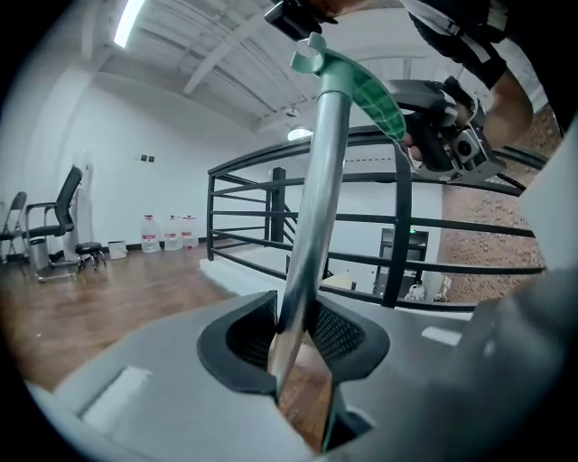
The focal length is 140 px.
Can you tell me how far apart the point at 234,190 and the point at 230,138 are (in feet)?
6.861

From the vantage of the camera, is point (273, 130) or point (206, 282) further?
point (273, 130)

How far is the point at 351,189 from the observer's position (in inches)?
180.88

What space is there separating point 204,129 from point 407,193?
2745mm

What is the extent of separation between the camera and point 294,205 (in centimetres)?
436.6

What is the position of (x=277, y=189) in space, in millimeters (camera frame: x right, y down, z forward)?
(-161, -556, 1805)

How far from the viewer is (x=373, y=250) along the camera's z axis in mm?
4396

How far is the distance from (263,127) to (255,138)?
29.9cm

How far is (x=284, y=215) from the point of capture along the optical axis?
2.232 ft

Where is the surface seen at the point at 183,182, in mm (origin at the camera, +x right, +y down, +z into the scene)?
(-1585, -707, 1683)

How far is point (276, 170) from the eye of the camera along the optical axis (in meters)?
1.799

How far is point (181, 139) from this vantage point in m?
1.499

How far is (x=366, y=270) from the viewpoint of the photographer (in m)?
4.455

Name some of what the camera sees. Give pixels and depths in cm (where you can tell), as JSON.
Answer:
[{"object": "black office chair", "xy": [56, 217]}, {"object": "brick wall", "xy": [490, 248]}, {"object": "black metal railing", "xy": [397, 208], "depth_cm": 38.5}]

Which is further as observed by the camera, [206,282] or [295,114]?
[295,114]

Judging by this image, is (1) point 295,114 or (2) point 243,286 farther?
(1) point 295,114

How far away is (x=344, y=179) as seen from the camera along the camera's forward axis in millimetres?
492

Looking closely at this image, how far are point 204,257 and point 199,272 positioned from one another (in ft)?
1.499
